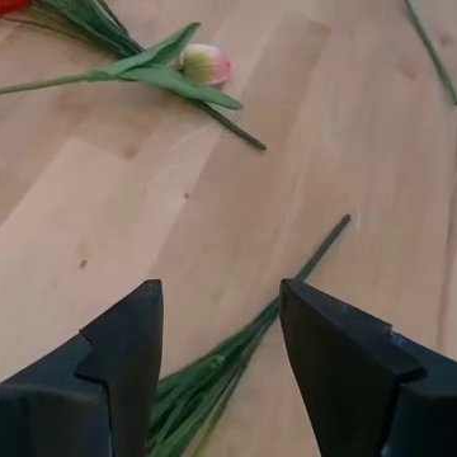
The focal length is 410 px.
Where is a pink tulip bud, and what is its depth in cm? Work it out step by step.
Pixel: (206, 64)
Edge pixels: (180, 64), (230, 64)
Apparent span = 230 − 180 = 50 px
True span ≈ 4.1 cm
Distance = focal length × true span ÷ apparent span = 410 × 4.1 ÷ 50 = 33.6 cm
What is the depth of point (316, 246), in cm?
28.6
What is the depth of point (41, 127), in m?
0.291
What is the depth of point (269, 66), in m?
0.364
